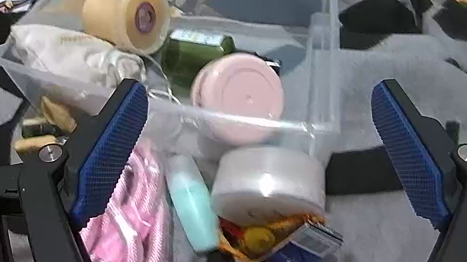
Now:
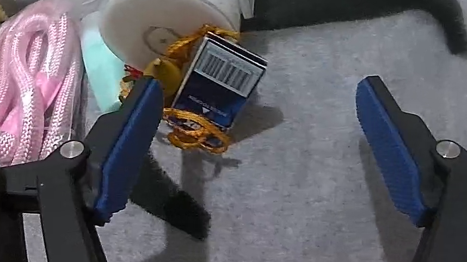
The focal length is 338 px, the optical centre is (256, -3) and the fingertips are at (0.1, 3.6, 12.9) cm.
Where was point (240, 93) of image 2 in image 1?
[319, 255]
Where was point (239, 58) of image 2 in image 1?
[326, 238]
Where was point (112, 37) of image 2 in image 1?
[219, 206]
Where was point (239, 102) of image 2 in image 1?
[316, 259]
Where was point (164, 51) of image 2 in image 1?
[265, 223]
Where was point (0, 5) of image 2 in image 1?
[73, 118]
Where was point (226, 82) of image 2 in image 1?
[312, 249]
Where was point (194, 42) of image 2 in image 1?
[296, 226]
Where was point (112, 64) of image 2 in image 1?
[202, 211]
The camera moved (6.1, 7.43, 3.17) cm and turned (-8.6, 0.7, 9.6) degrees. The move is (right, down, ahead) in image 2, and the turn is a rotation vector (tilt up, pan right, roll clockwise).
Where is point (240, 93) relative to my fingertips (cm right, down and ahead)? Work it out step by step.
Same point in image 1: (319, 255)
Lens distortion: too large to triangulate
Depth ≈ 13.3 cm
Right of the camera = (x - centre x) × depth / focal length = (240 - 256) × 13.3 / 338 = -0.6 cm
Down from the camera = (y - centre y) × depth / focal length = (93 - (-3)) × 13.3 / 338 = 3.8 cm
From the fingertips = (right, down, depth) - fingertips = (-0.6, 3.8, 13.3) - (0.1, 3.6, 12.9) = (-0.7, 0.2, 0.4) cm
If I closed now, would that point be between the fingertips? yes
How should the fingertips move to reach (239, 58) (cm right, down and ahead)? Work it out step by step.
Same point in image 1: (326, 238)
Lens distortion: too large to triangulate
Depth ≈ 13.0 cm
Right of the camera = (x - centre x) × depth / focal length = (239 - 256) × 13.0 / 338 = -0.7 cm
Down from the camera = (y - centre y) × depth / focal length = (58 - (-3)) × 13.0 / 338 = 2.3 cm
From the fingertips = (right, down, depth) - fingertips = (-0.7, 2.3, 13.0) - (0.1, 3.6, 12.9) = (-0.8, -1.3, 0.1) cm
If I closed now, would that point be between the fingertips? maybe
